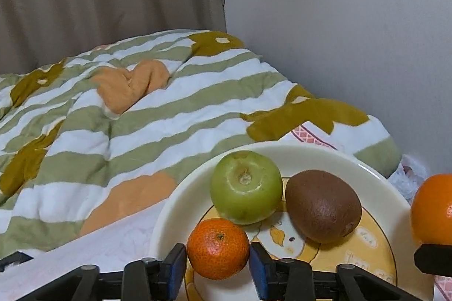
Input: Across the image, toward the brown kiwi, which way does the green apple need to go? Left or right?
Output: Right.
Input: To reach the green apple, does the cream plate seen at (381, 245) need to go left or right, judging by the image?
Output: Left.
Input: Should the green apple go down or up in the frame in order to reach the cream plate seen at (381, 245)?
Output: Down.
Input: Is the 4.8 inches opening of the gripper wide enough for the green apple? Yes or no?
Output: Yes.
